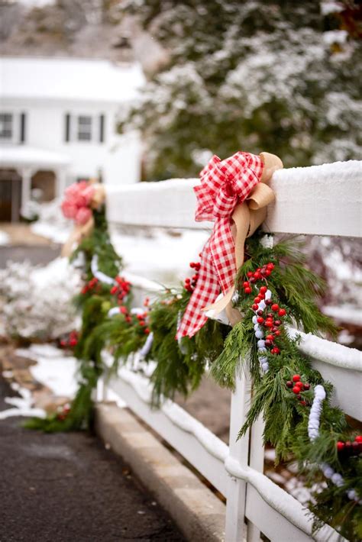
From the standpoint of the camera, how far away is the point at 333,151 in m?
11.9

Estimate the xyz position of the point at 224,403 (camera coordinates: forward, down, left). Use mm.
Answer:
(6008, 1142, -372)

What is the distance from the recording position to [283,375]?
2062mm

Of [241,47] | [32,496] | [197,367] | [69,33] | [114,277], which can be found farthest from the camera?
[69,33]

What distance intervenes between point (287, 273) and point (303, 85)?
10.0m

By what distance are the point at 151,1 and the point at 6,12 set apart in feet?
125

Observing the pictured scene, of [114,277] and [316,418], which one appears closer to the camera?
[316,418]

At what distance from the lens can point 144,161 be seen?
33906mm

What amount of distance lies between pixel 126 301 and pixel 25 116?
29395 mm

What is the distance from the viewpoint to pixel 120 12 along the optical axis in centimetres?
1286

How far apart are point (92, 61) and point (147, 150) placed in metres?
21.6

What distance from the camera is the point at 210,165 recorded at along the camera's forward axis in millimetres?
2561

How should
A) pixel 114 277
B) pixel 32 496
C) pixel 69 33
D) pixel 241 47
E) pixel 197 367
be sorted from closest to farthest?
pixel 197 367 < pixel 32 496 < pixel 114 277 < pixel 241 47 < pixel 69 33

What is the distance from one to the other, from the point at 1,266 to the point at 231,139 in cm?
620

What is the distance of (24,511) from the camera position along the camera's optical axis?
3.32 meters

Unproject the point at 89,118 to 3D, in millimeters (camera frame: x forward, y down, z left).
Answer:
(31547, -6894, 4130)

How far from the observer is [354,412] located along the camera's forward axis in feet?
6.37

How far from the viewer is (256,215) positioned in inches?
96.3

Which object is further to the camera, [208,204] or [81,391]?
[81,391]

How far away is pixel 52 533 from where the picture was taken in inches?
121

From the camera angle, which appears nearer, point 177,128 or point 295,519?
point 295,519

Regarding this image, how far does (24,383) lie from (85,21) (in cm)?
4681

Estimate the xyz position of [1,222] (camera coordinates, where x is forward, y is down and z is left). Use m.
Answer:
(31.31, -2.18, 8.04)
